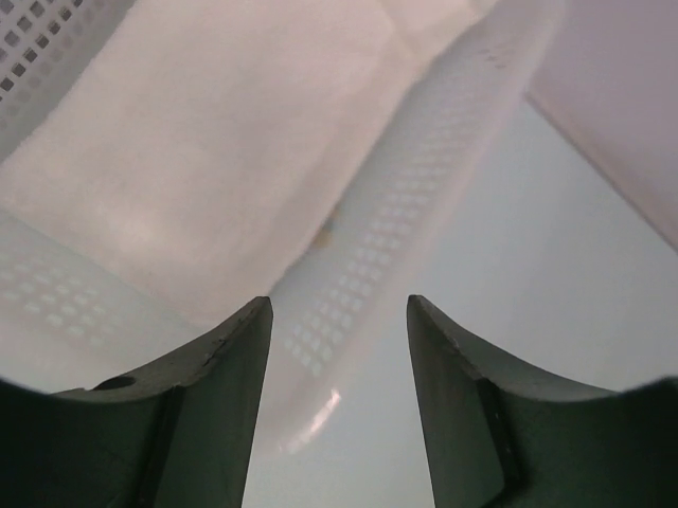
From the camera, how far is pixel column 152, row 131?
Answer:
Around 26 cm.
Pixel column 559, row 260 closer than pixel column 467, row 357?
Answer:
no
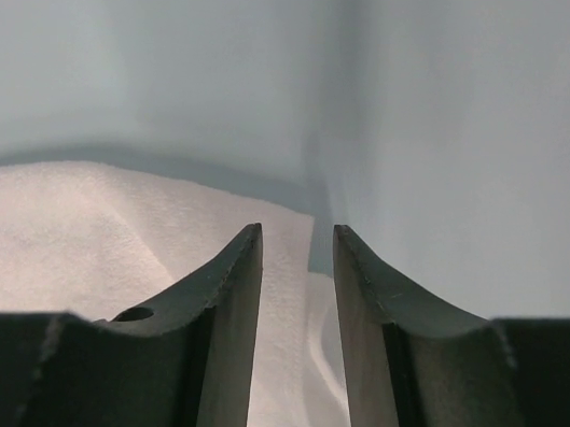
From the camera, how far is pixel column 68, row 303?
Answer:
Around 25 cm.
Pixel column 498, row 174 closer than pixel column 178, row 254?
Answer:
yes
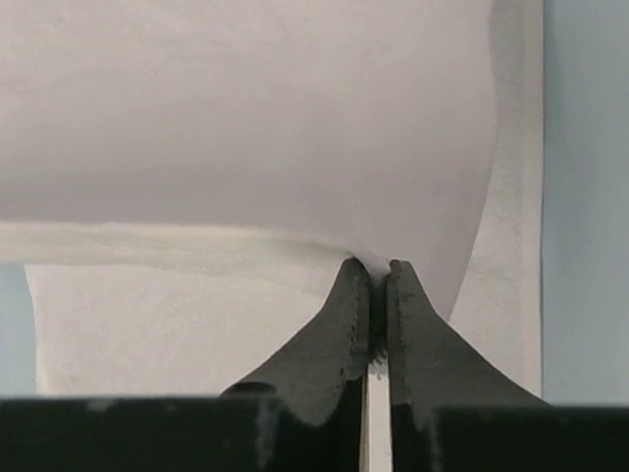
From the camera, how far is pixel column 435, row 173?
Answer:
Around 27 cm.
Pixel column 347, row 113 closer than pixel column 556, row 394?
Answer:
no
